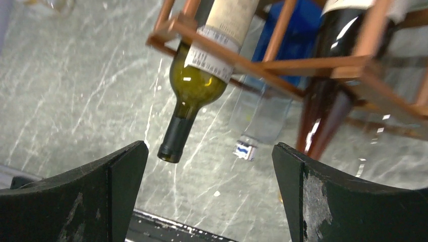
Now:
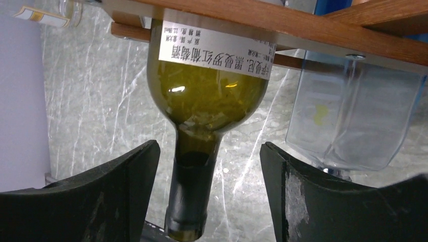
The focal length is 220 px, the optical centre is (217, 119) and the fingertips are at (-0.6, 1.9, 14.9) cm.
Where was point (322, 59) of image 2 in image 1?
[251, 83]
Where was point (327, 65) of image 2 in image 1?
[253, 88]
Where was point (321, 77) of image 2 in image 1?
[249, 94]
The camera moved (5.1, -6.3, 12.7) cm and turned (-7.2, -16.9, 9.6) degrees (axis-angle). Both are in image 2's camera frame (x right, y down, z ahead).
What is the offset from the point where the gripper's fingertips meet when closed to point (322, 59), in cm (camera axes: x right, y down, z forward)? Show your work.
Match in image 1: (251, 83)
Lens distortion: small
With the camera's turn undone = (251, 83) rotated by (7.2, 16.9, -9.6) degrees = (315, 37)
Parallax in y = 37 - 59 = -22 px
Pixels from centre = 37 - 119 = -82 px
Depth = (focal length * move down - pixels from centre * move ahead) / parallax = (220 * (-6.3) - (-82) * 12.7) / (-22) = (-1386 - (-1041.4)) / (-22) = -344.6 / (-22) = 15.7 cm
Right of the camera = (x - centre x) * depth / focal length = (322 - 217) * 15.7 / 220 = 7.5 cm
Down from the camera = (y - centre y) * depth / focal length = (59 - 119) * 15.7 / 220 = -4.3 cm
Offset = (right, down, depth) - fingertips = (7.5, -4.3, 15.7) - (-0.6, 1.9, 14.9) = (8.1, -6.2, 0.8) cm
Between the fingers? no
